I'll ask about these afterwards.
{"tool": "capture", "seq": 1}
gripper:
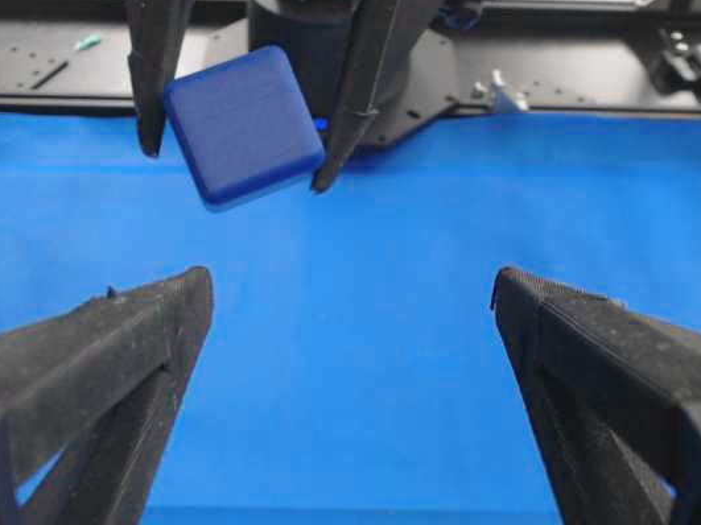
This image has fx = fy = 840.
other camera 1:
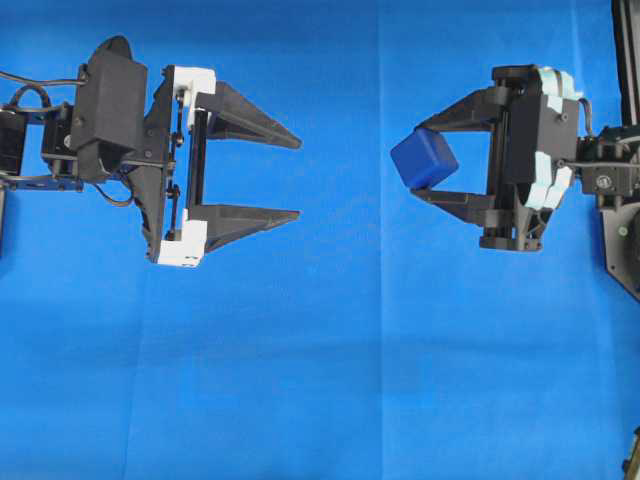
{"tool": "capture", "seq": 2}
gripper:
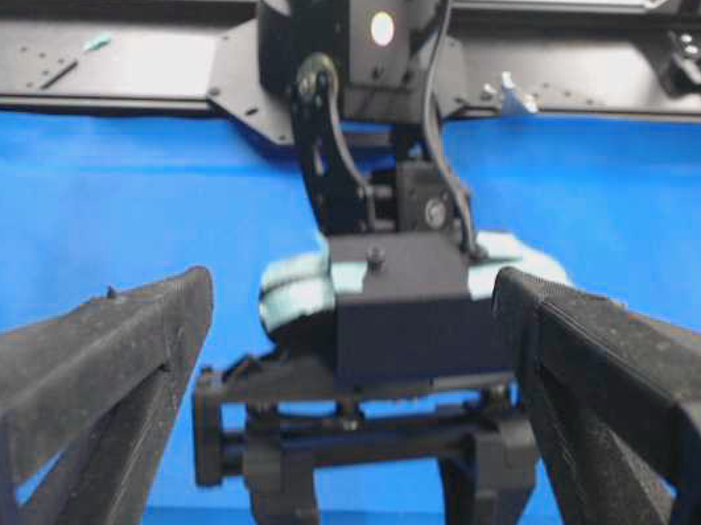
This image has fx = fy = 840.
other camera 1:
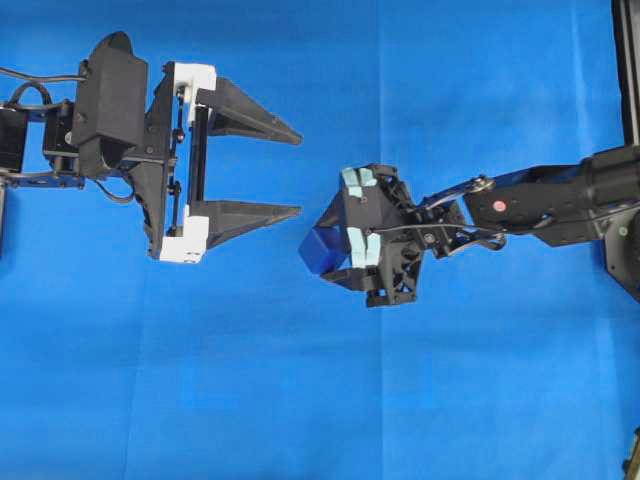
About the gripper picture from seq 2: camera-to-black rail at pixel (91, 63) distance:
697mm
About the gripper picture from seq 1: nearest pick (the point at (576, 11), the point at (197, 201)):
the point at (197, 201)
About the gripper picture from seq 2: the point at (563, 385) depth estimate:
139mm
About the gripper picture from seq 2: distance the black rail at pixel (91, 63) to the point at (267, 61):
175mm
